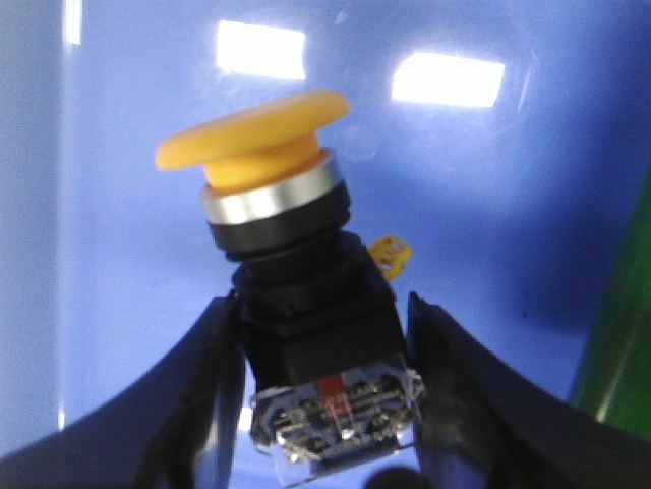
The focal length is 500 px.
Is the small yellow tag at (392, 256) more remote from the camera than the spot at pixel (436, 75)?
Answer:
no
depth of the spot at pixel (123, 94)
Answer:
172 mm
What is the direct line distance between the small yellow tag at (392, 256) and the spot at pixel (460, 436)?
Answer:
54 mm
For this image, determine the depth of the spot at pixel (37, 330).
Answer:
193 mm
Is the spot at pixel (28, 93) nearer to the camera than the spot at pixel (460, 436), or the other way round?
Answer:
the spot at pixel (460, 436)
